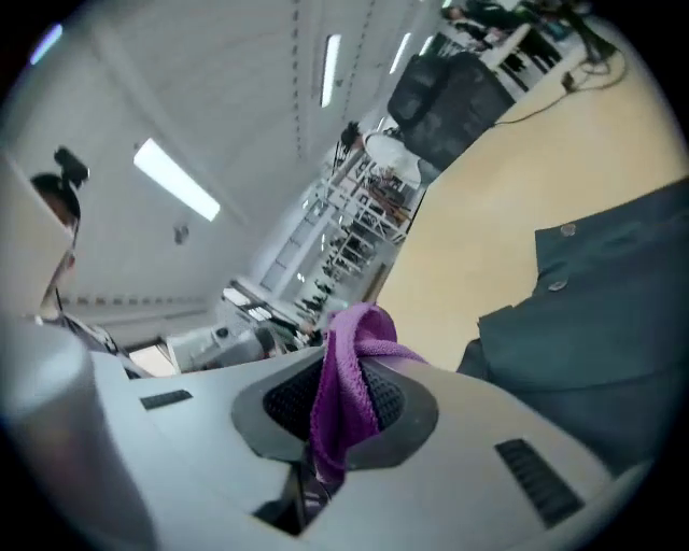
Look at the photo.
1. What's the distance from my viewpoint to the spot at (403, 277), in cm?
Roughly 47.5 cm
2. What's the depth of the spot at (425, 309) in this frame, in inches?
Roughly 11.5 in
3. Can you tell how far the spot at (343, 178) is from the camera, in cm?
Roughly 306.6 cm
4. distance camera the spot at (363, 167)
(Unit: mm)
Roughly 3170 mm
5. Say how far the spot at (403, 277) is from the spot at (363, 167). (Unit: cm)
Roughly 353.9 cm
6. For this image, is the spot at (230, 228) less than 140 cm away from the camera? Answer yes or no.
No
